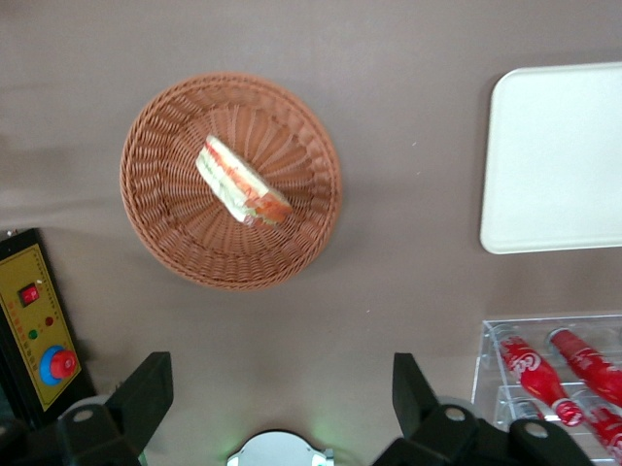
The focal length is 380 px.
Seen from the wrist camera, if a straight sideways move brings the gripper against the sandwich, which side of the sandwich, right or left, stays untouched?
left

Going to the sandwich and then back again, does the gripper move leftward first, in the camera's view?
yes

